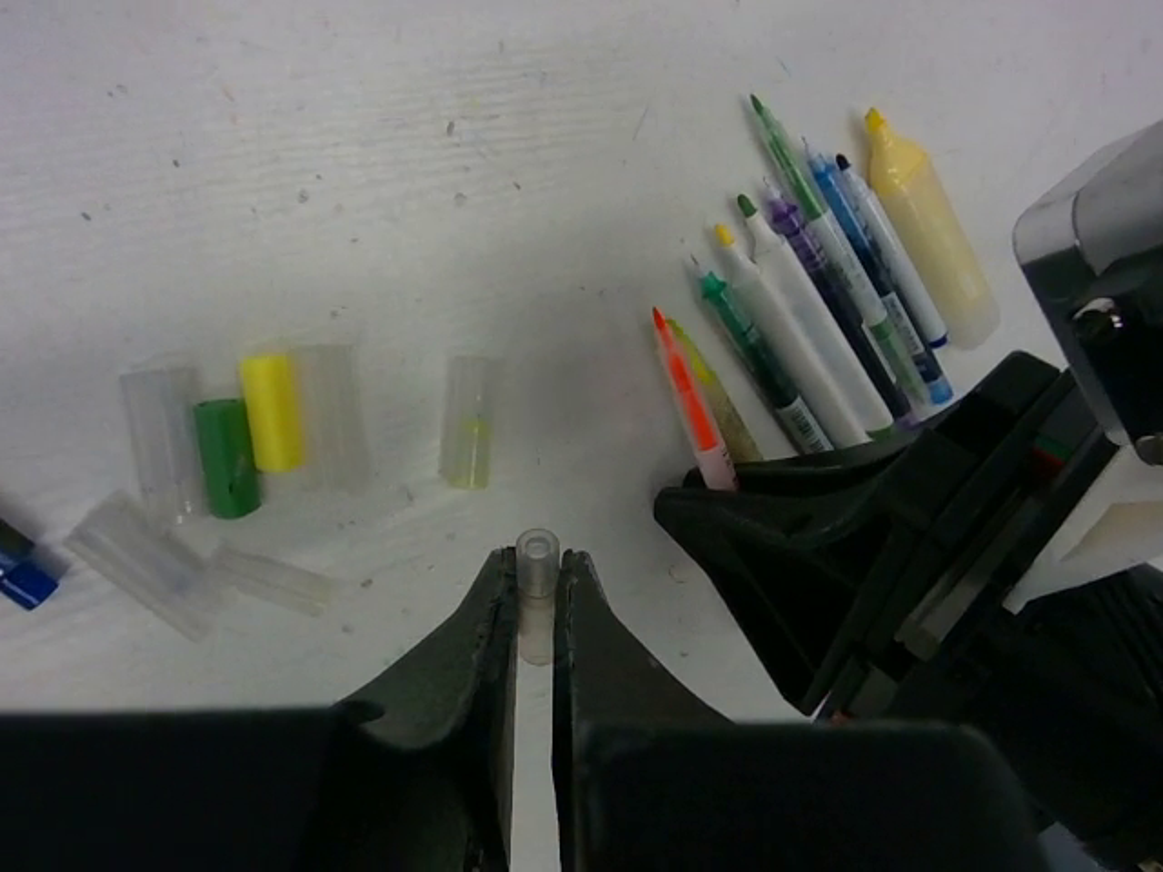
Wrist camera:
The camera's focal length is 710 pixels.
How far into the scene is the green cap at pixel (220,418), counting from the camera? Report lengths in centimeters. Reply in plain English.

The green cap at pixel (220,418) sits about 18.0 cm away.

Work out how long the green cap at pixel (220,418) is. Report lengths in centimeters. Reply in plain English.

About 3.0 cm, I think.

